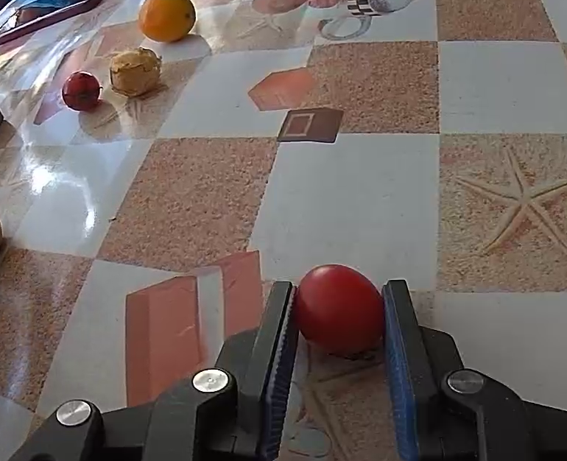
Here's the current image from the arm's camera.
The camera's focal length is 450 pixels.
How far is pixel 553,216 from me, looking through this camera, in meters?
~0.128 meters.

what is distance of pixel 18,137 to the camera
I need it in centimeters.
~25.0 centimeters.

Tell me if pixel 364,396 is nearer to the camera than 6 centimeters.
No.

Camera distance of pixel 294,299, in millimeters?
~116 millimeters.

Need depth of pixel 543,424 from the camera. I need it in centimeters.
~6.5 centimeters.

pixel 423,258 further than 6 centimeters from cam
Yes.

